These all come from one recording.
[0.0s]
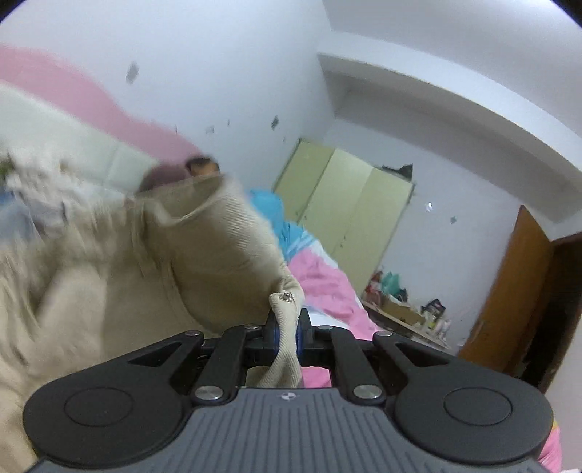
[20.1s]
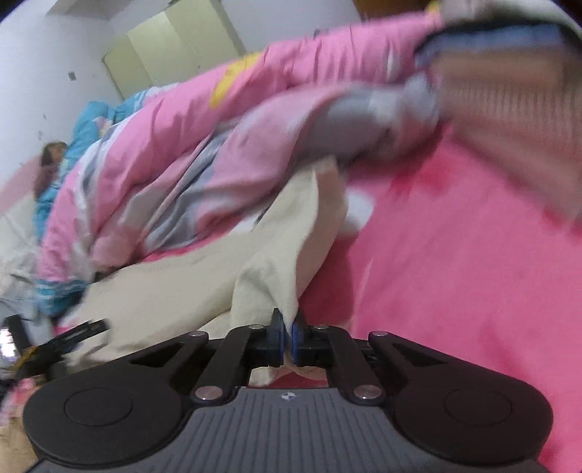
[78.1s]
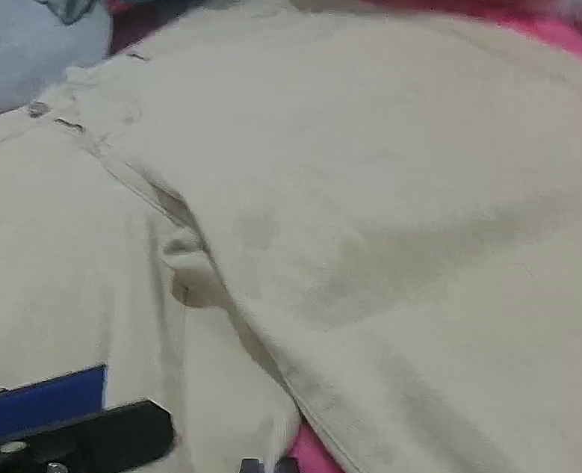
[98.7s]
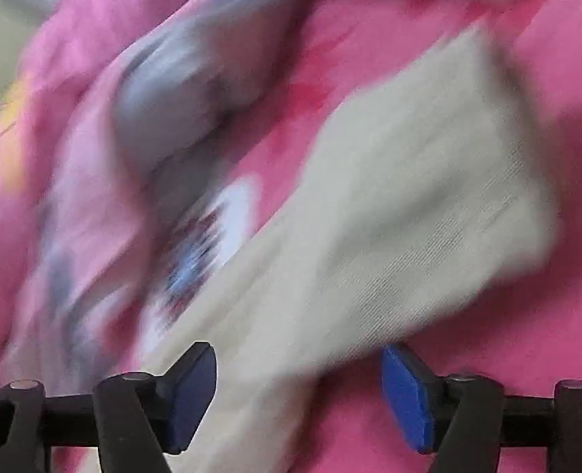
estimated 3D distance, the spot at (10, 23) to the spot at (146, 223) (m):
1.86
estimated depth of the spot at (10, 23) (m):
1.81
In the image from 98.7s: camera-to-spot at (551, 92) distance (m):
0.19
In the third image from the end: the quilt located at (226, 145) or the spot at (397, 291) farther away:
quilt located at (226, 145)
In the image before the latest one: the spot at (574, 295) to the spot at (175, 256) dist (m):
0.14
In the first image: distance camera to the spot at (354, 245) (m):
1.88
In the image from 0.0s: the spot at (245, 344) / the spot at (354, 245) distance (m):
1.85
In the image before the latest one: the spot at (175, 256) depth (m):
0.20
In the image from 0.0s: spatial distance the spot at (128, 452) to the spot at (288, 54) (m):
1.77
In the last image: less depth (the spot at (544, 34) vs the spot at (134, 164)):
spot at (544, 34)
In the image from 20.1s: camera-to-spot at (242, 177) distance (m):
0.42
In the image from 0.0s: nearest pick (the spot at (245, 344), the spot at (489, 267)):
spot at (245, 344)
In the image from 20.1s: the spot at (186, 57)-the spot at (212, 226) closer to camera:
spot at (212, 226)
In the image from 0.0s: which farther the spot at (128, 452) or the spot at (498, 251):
spot at (498, 251)
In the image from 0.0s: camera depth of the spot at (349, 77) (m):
1.91
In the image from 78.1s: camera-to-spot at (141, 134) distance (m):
0.29
